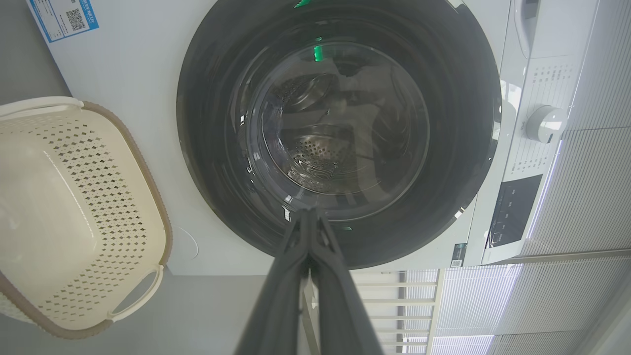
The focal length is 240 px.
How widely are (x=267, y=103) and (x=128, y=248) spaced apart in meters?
0.363

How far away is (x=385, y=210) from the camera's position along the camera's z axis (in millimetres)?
421

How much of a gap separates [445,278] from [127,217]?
1.666 metres

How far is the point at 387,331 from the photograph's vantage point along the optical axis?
5.574ft

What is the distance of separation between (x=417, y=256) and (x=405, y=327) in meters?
1.568

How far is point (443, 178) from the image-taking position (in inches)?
14.50

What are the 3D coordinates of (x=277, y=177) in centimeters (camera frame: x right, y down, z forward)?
(-7.2, 0.9, 45.6)

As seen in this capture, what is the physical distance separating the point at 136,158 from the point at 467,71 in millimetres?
509

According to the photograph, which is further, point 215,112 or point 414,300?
point 414,300

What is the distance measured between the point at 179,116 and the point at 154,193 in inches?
6.25

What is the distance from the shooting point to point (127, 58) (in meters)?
0.359

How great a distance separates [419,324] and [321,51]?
193.0cm

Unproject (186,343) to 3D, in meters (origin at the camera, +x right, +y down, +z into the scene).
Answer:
(-0.345, 0.457, 0.623)

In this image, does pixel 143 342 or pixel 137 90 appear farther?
pixel 143 342

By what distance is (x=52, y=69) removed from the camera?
1.225 feet

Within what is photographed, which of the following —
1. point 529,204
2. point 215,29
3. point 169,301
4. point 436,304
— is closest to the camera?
point 215,29

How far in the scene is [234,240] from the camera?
1.655 feet

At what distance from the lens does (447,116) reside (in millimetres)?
333

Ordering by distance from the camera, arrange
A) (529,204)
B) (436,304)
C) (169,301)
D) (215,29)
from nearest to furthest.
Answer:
(215,29), (529,204), (169,301), (436,304)

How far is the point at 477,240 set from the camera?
448 mm

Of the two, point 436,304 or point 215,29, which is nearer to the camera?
point 215,29

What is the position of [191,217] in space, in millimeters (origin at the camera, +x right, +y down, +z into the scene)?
(-255, 93, 489)

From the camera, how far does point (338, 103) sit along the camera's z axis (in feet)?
1.272
